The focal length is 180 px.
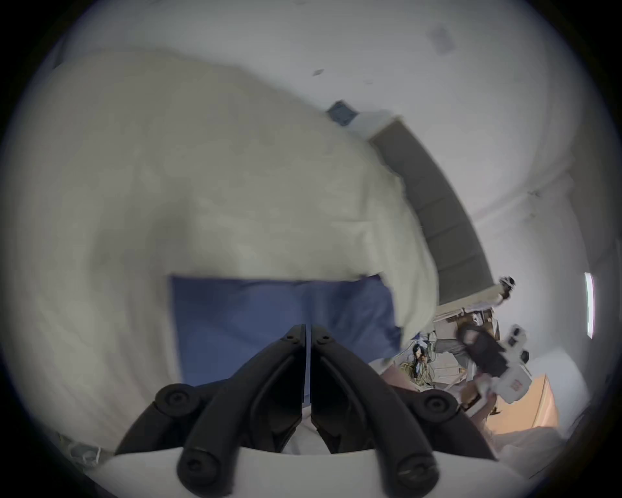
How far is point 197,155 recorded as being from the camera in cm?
24.2

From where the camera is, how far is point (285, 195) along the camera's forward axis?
0.341 metres

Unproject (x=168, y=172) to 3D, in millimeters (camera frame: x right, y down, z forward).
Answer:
(-207, -112, 199)

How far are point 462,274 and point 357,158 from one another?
2.362 ft

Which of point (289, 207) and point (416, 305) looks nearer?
point (289, 207)

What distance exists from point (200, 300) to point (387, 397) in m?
0.203

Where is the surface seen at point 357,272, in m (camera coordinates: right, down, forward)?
(0.102, 0.051, 0.394)

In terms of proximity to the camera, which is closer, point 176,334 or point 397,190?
point 176,334

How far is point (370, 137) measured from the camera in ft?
3.746

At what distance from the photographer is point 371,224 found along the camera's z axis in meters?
0.523

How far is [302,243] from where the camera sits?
32.0cm

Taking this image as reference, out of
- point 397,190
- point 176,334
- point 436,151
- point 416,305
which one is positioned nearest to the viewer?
point 176,334

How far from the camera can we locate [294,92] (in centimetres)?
75.4

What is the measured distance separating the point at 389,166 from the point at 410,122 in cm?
51.1

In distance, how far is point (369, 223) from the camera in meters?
0.520

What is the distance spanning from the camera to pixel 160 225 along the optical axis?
17.5 centimetres

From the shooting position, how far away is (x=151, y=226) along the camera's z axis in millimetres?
166

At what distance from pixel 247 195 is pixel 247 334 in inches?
8.21

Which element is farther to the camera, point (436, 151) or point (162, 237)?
point (436, 151)

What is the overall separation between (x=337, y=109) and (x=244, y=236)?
109.7 cm

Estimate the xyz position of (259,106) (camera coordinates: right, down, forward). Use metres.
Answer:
(-0.157, -0.439, 0.437)

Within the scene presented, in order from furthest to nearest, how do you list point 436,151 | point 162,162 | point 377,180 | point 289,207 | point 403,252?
point 436,151
point 377,180
point 403,252
point 289,207
point 162,162

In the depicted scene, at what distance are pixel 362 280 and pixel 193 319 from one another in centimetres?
30.5
